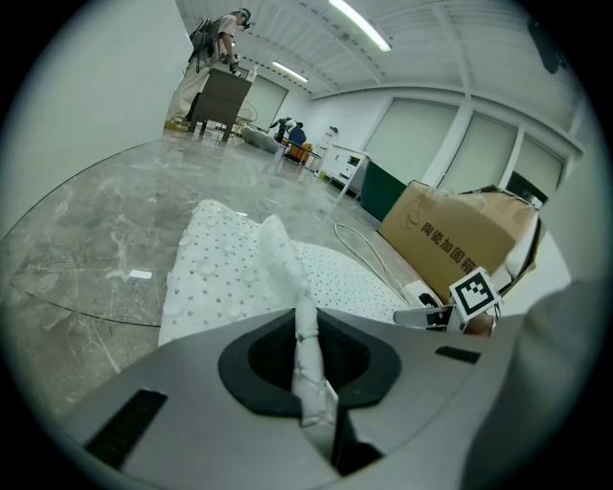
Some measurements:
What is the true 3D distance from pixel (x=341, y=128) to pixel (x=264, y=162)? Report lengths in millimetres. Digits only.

3307

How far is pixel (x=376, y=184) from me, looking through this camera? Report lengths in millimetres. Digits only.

1689

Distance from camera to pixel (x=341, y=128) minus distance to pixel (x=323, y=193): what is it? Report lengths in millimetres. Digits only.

2062

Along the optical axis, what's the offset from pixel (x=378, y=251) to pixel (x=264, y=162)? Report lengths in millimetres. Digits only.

598

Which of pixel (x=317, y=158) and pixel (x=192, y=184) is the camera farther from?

pixel (x=317, y=158)

